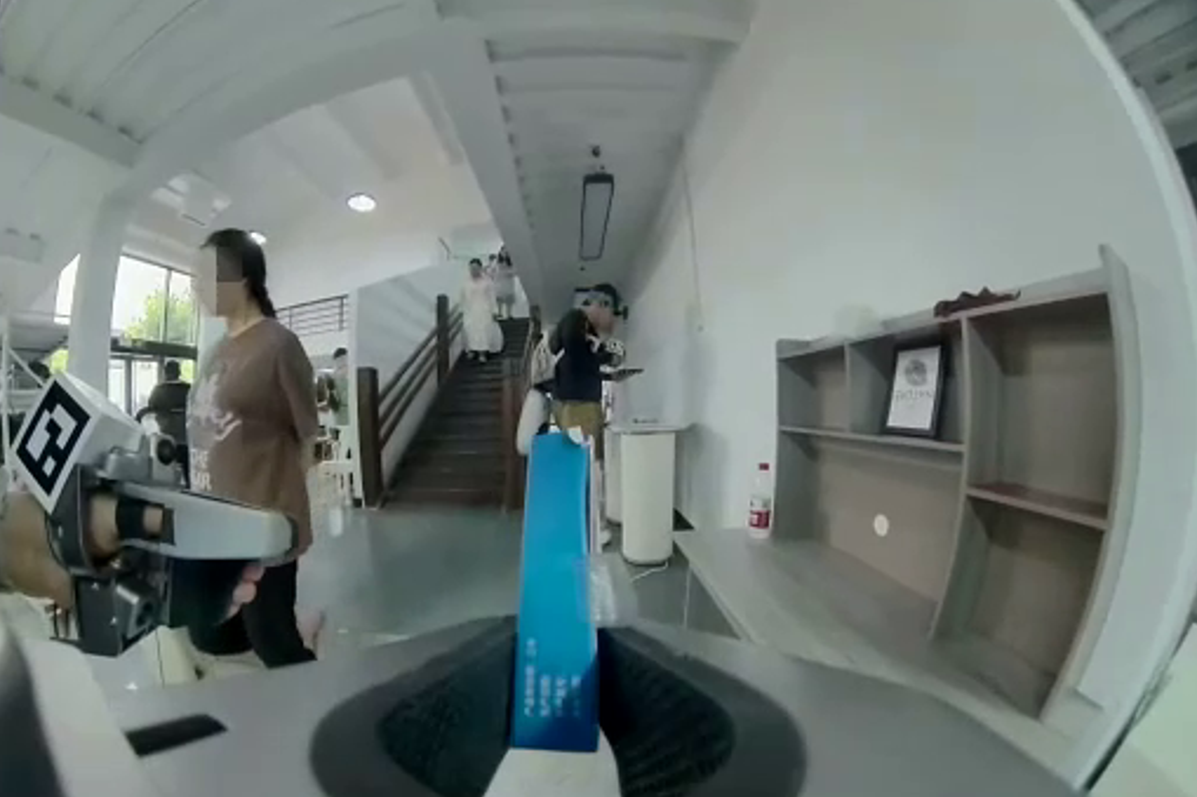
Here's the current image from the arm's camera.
Quick check: the blue box seen at (558,581) wider than 0.4 inches? Reply YES or NO.
Answer:
YES
